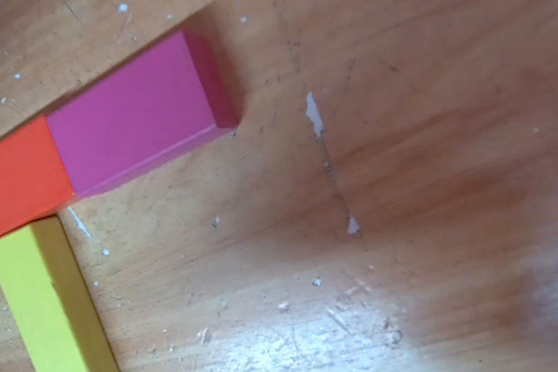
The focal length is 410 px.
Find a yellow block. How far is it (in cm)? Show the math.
Position in the image: (37, 270)
Opposite edges: (29, 353), (100, 323)
Apparent size = √((100 − 29)² + (353 − 323)²) = 77 px
Physical size ≈ 3.2 cm
Distance from the camera = focal length × physical size / apparent size = 410 × 3.2 / 77 = 17.0 cm
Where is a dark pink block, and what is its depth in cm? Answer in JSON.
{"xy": [155, 110], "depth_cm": 12.5}
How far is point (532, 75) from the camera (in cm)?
10.2
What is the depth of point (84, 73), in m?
0.149
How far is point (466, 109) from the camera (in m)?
0.108
